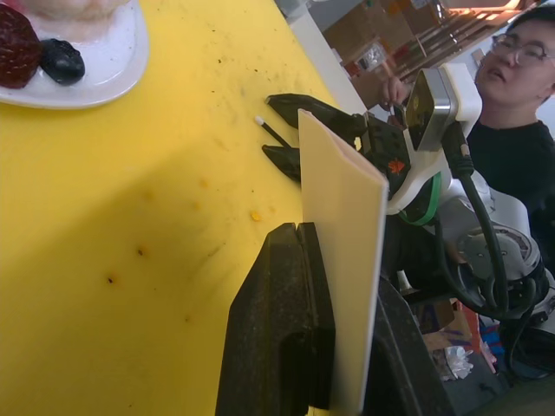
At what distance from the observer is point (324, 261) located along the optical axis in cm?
6.9

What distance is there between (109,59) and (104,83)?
1.2 cm

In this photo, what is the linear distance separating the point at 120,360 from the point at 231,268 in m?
0.061

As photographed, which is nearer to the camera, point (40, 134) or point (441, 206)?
point (40, 134)

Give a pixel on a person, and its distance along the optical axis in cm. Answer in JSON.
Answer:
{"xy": [512, 78], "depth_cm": 79.0}

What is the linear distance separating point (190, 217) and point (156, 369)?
6.0 cm

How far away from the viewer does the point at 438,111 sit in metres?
0.188

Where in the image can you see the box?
(339, 225)

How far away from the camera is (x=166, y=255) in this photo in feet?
0.414

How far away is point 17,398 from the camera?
7.7 cm

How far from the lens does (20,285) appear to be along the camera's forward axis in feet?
0.283

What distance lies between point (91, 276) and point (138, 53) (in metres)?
0.098

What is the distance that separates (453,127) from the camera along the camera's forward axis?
0.630 feet

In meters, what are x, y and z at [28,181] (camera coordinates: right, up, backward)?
(-0.073, 0.008, -0.098)

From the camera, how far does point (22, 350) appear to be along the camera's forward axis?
8.1 cm

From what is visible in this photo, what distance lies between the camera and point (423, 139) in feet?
0.672

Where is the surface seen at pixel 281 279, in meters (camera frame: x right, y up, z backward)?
(0.000, -0.014, -0.066)

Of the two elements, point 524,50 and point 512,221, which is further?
point 524,50

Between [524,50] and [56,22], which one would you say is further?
[524,50]
